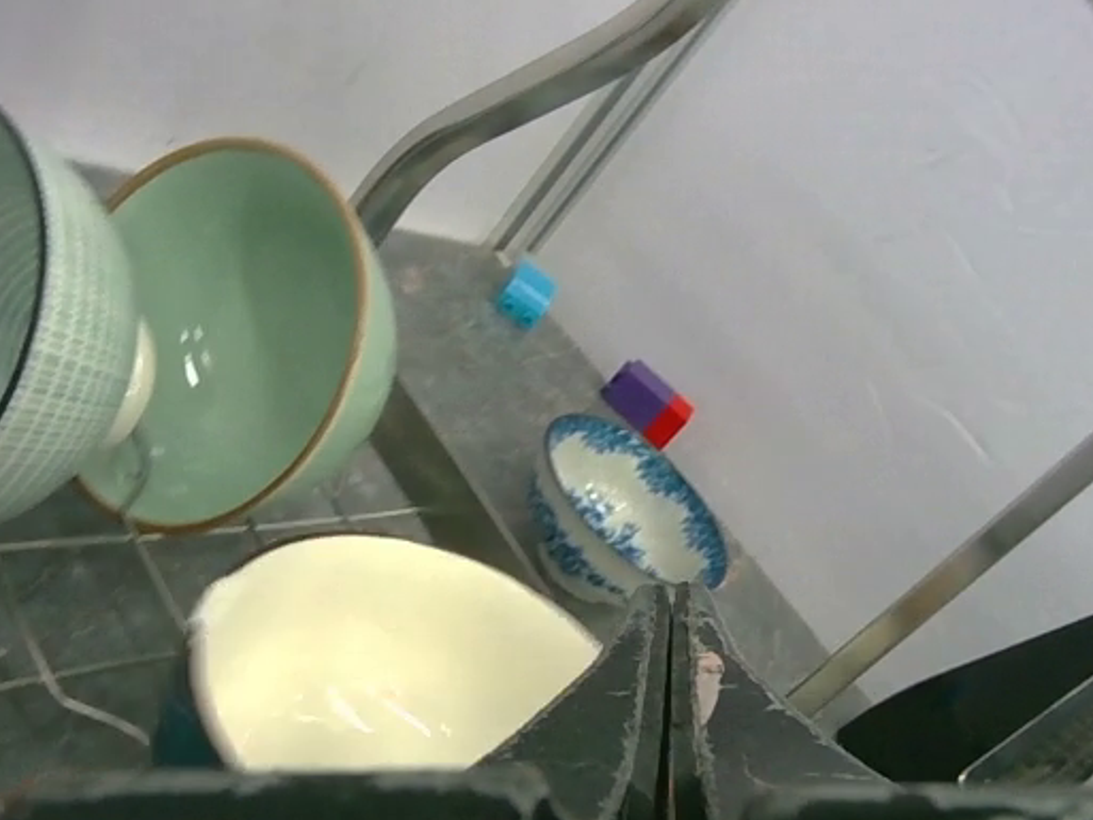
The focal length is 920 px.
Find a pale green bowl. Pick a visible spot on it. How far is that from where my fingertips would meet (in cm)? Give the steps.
Where the fingertips would meet: at (671, 608), depth ≈ 14.9 cm
Pale green bowl: at (265, 299), depth ≈ 30.3 cm
Ahead = object depth - fingertip depth = 30.3 - 14.9 = 15.4 cm
Right of the fingertips ≈ -13.6 cm
Down from the fingertips ≈ -8.3 cm
Distance = √(ahead² + right² + down²) = √(15.4² + (-13.6)² + (-8.3)²) = 22.2 cm
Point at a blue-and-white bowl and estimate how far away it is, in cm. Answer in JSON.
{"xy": [621, 505], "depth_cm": 52.4}
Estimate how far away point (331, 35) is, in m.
0.513
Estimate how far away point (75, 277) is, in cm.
19.7
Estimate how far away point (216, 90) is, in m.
0.492
